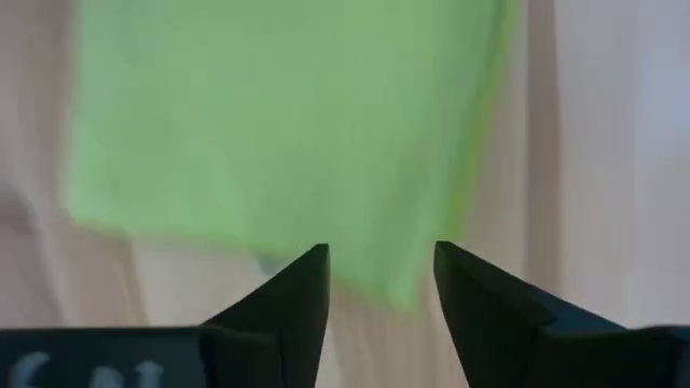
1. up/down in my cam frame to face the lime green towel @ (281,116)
Up.
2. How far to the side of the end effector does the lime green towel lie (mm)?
Left by 37 millimetres.
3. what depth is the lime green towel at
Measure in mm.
140 millimetres.
